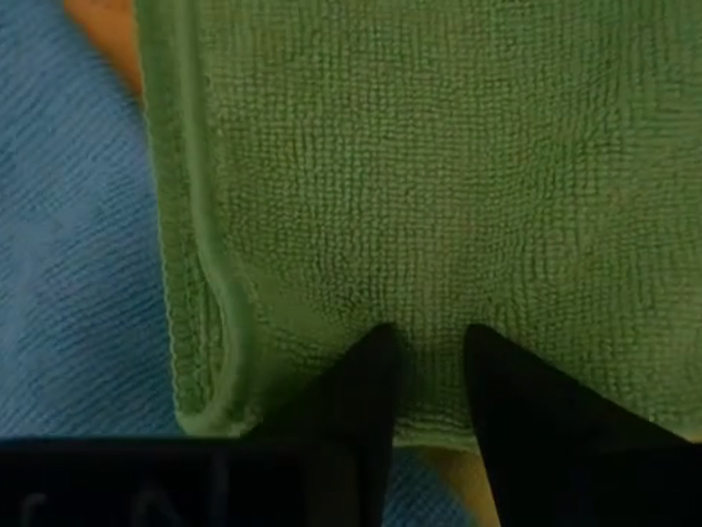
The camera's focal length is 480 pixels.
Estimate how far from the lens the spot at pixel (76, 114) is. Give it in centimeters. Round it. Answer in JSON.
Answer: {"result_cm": 11}
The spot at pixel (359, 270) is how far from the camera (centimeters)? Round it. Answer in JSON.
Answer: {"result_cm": 11}
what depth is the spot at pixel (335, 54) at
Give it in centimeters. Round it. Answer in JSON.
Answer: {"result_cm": 11}
